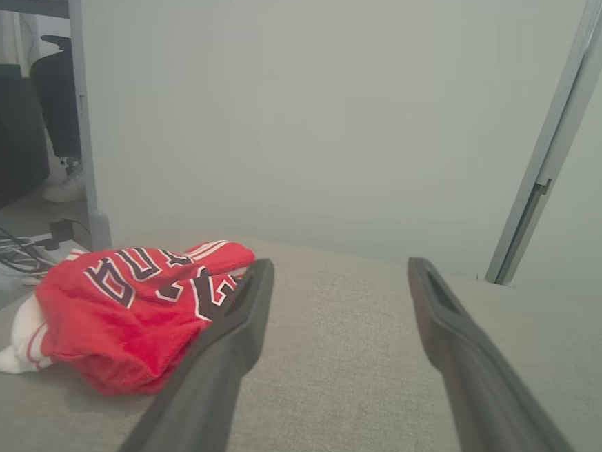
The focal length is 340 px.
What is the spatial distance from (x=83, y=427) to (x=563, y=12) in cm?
87.1

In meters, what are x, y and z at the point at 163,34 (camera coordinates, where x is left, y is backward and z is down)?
(0.269, -0.697, -0.376)

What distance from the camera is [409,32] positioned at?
616mm

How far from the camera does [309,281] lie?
0.419 metres

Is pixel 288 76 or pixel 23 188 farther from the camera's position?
pixel 23 188

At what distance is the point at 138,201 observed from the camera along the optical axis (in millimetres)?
850

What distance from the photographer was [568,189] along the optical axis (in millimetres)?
663

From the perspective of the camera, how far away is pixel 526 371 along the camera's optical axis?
294 millimetres

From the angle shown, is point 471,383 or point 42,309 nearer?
point 471,383

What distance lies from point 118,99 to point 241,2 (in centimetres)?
33.2

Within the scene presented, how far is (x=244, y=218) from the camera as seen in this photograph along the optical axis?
0.817 m

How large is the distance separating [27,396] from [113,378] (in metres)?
0.078

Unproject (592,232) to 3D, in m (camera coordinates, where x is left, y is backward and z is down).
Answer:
(-0.643, -0.679, 0.015)

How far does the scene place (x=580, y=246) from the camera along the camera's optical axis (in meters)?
0.695

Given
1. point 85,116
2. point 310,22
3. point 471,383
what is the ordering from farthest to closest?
point 85,116, point 310,22, point 471,383

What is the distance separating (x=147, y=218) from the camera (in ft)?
2.835

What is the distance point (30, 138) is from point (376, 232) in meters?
1.583

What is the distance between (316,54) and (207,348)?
68.8 centimetres

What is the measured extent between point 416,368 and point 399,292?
0.130m

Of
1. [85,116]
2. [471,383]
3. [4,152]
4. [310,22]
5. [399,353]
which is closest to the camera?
[471,383]

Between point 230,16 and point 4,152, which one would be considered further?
point 4,152

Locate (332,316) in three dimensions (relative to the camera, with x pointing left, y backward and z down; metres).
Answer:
(-0.032, -0.352, 0.093)

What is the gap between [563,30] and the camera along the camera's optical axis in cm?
56.5
